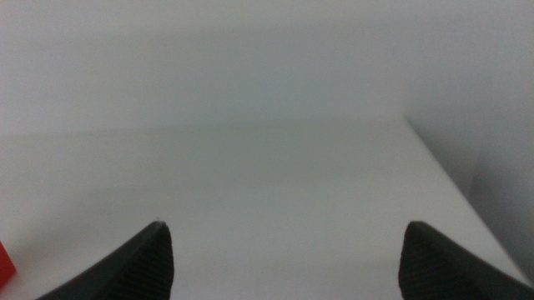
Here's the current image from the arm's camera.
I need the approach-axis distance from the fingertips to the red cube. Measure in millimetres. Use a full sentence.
The forward offset of the red cube from the gripper's fingertips along the gripper's axis is 195 mm.
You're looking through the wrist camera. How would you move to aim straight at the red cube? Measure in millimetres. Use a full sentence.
To aim the arm at the red cube, jog it 253 mm left and 161 mm down.
